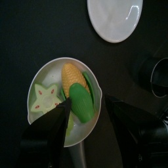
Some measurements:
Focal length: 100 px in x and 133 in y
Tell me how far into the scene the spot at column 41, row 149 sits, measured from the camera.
6.9 cm
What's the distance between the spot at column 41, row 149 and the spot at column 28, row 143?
0.9 cm
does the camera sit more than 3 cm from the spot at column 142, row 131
yes
